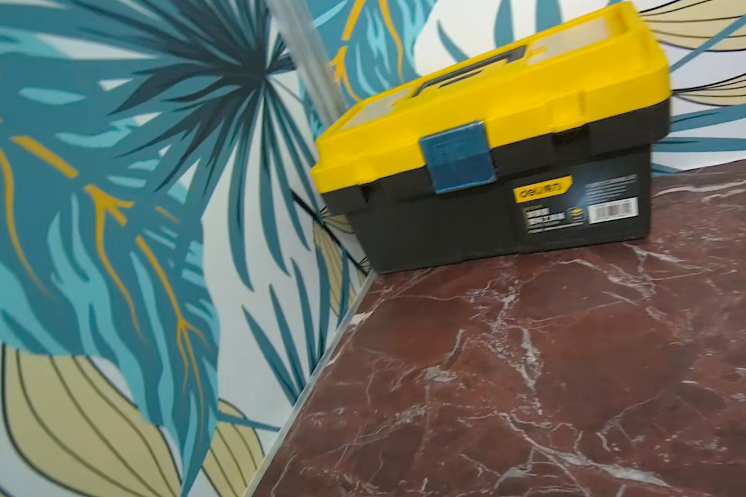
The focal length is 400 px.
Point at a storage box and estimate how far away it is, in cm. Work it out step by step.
Pixel: (496, 158)
Edges: (353, 225), (668, 105)
Apparent size = √((668 − 353)² + (225 − 105)²) = 337 px
True size ≈ 32.9 cm
Distance from the camera = focal length × true size / apparent size = 400 × 32.9 / 337 = 39.1 cm
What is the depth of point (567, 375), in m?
0.32
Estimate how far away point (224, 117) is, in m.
0.43
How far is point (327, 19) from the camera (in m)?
0.53
